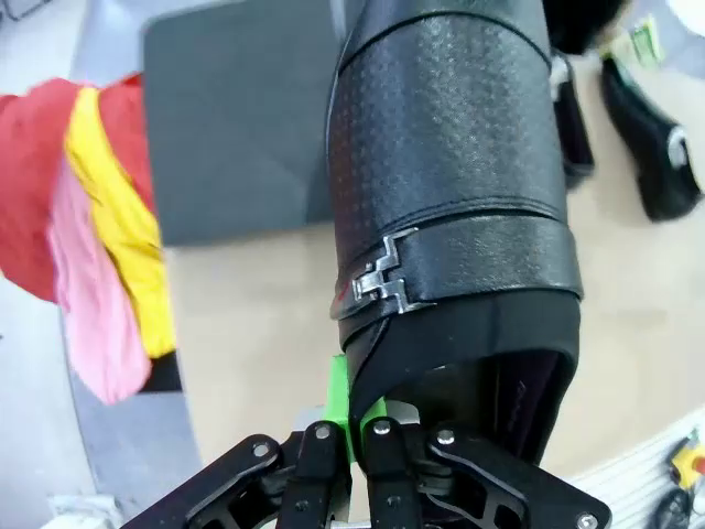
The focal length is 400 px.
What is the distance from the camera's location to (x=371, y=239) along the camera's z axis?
0.385 feet

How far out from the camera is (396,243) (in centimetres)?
11.2

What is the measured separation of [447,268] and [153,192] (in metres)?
0.36

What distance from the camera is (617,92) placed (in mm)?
463

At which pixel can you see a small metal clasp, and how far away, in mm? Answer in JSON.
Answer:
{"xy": [380, 281], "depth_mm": 113}

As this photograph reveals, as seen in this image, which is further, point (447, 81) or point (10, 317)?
point (10, 317)

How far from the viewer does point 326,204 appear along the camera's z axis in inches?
15.13

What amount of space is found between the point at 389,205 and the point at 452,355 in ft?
0.15

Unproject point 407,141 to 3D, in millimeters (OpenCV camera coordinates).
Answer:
(16, -39, 114)

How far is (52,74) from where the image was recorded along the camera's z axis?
52.71 inches

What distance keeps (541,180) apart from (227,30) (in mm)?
371

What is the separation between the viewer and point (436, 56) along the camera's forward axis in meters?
0.11

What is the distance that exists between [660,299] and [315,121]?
0.54m

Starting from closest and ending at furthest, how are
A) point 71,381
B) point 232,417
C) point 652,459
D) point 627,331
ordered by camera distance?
1. point 232,417
2. point 627,331
3. point 652,459
4. point 71,381

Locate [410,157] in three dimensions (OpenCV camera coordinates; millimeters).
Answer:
(17, -34, 113)

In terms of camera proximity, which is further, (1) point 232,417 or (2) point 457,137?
(1) point 232,417

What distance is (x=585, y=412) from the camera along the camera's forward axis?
17.55 inches

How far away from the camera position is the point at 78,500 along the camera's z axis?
46.72 inches
